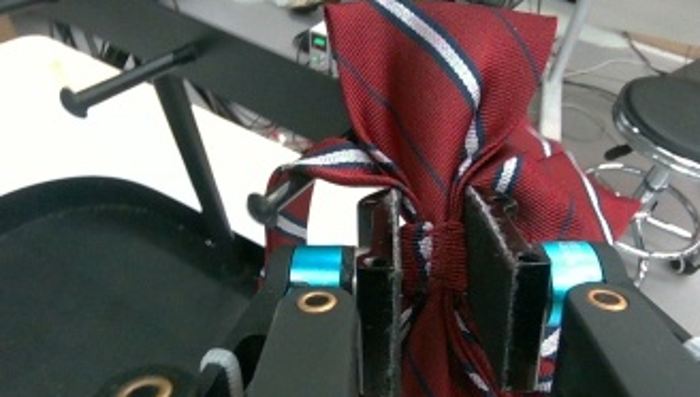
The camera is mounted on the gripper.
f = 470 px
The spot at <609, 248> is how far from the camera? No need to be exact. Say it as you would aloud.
eight centimetres
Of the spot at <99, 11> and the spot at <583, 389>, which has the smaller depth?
the spot at <583, 389>
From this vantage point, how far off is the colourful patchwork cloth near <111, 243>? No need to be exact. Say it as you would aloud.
not found
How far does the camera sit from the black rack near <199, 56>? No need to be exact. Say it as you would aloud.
fifteen centimetres
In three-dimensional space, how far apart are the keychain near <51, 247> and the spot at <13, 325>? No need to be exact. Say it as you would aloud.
not in view
